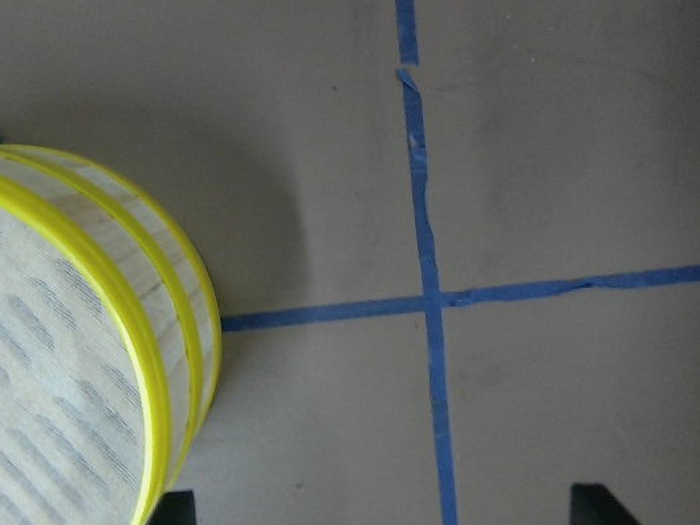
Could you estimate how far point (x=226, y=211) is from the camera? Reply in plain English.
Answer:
It's about 35.3 cm away.
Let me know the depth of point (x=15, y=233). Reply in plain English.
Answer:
About 26.2 cm.
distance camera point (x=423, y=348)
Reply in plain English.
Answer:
Point (x=423, y=348) sits about 37.0 cm away.
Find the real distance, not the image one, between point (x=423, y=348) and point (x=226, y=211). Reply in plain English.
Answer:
Around 14.2 cm.
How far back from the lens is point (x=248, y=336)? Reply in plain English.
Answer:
36.7 cm from the camera.
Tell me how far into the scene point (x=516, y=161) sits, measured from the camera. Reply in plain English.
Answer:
Point (x=516, y=161) sits about 35.2 cm away.
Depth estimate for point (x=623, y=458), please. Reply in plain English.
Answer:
38.5 cm from the camera.
